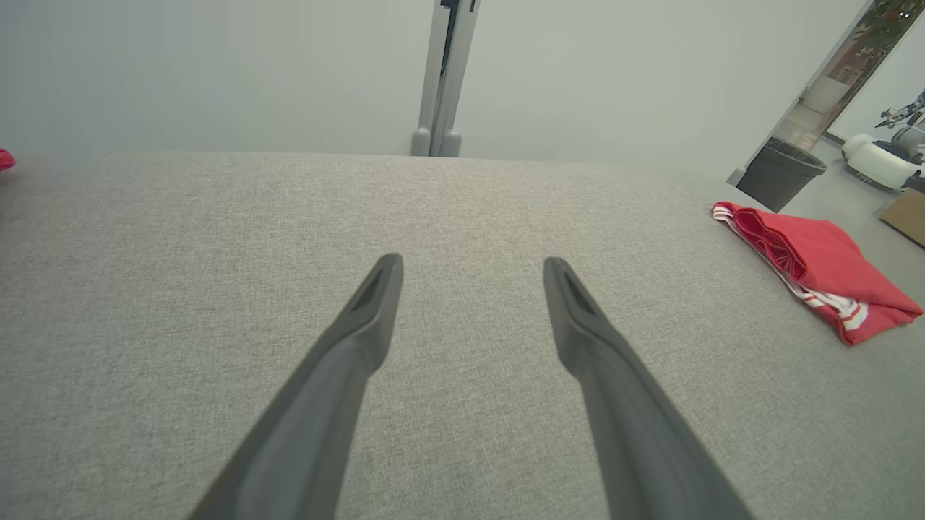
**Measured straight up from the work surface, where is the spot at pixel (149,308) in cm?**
0.0

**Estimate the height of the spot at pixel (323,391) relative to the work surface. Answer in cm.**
12.4

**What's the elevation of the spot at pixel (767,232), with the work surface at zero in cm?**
2.2

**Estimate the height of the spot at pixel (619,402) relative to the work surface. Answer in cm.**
13.5

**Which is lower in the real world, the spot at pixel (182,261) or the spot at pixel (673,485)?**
spot at pixel (182,261)

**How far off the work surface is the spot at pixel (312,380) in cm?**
12.4

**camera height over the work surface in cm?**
19.1

